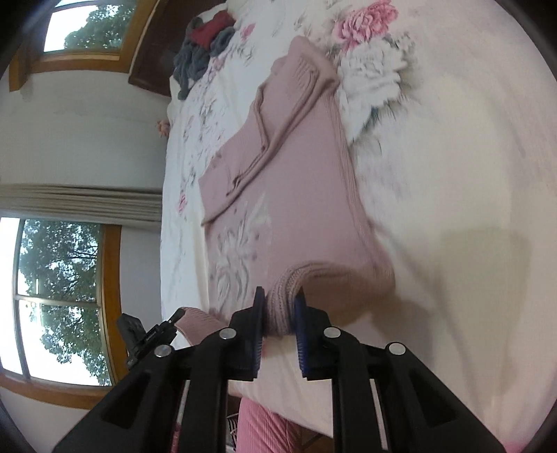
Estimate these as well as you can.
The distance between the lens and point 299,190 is 26.9 centimetres.
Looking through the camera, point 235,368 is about 6.4 centimetres away.
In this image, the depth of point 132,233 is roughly 141.1 centimetres.
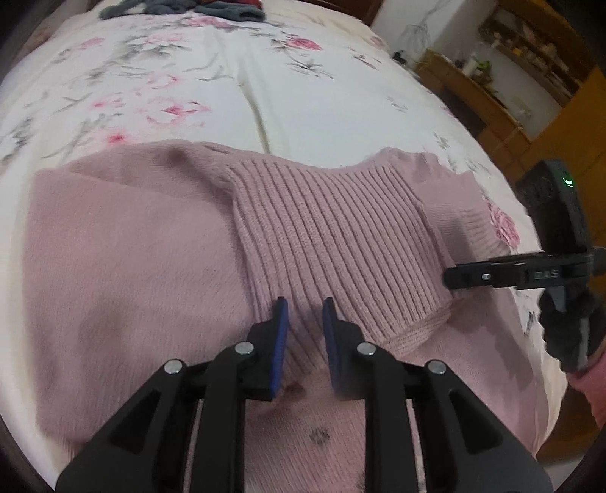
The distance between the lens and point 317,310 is 12.1 centimetres.
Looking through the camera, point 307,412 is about 9.9 centimetres away.
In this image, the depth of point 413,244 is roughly 16.1 centimetres.
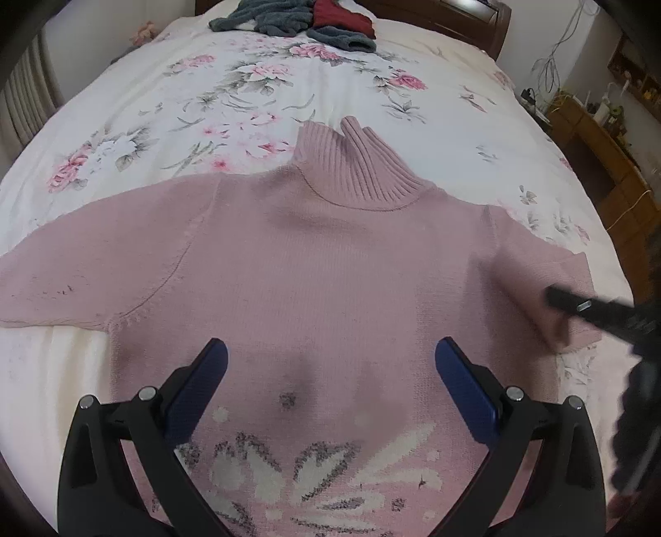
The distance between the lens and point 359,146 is 29.1 centimetres.
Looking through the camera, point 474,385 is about 7.5 centimetres away.
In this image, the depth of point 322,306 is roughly 20.1 centimetres.
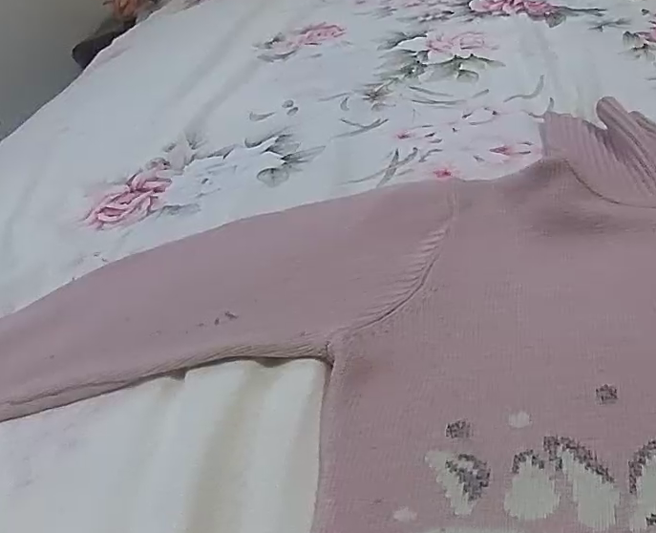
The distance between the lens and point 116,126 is 74.5 centimetres.
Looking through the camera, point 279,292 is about 40.0 centimetres away.
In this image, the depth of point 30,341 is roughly 43.0 centimetres.
